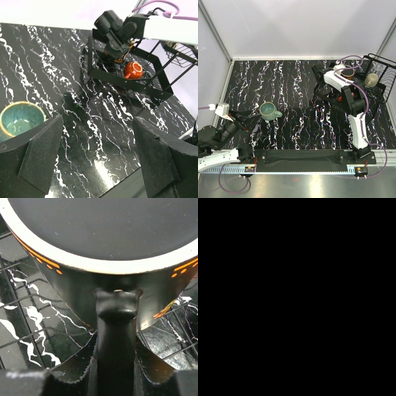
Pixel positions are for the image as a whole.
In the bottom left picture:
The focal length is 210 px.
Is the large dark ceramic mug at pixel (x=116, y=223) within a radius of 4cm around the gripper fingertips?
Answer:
nope
